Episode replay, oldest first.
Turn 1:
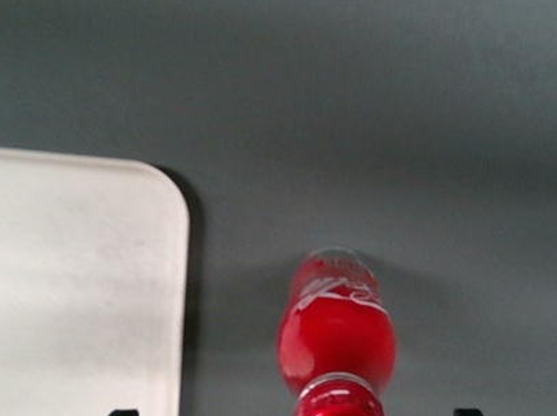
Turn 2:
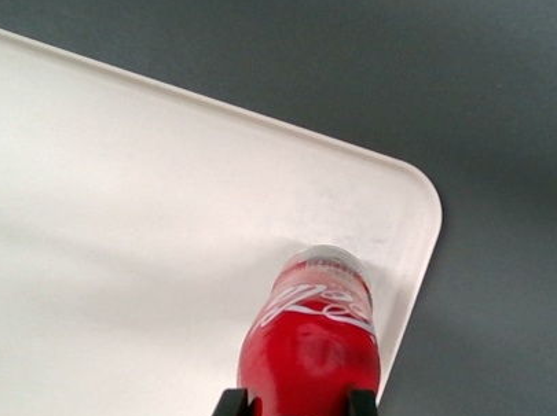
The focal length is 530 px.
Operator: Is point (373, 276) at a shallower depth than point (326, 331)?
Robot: No
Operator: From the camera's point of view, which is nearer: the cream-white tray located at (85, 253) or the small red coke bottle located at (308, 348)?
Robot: The small red coke bottle
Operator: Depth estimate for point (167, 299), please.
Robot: Approximately 348 mm
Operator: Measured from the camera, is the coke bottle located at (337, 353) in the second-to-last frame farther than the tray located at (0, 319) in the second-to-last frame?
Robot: No
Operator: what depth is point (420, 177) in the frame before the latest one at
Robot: Approximately 323 mm
